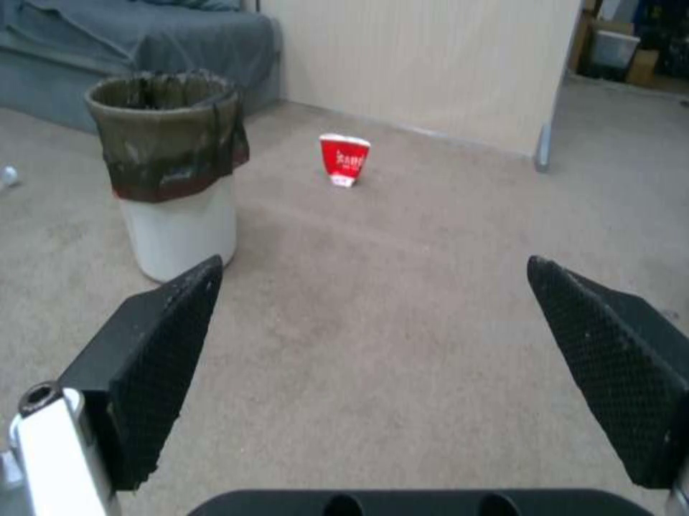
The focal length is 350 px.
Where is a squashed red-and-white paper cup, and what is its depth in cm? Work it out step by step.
Location: (345, 153)
Opposite edges: (323, 157), (363, 164)
Span in pixels = √((363 - 323)² + (164 - 157)²) = 41 px
Real span ≈ 12.3 cm
Depth = focal length × real span / span in pixels = 350 × 12.3 / 41 = 105.0 cm
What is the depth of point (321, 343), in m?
0.54
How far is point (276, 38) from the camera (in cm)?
158.4
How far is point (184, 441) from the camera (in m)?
0.40
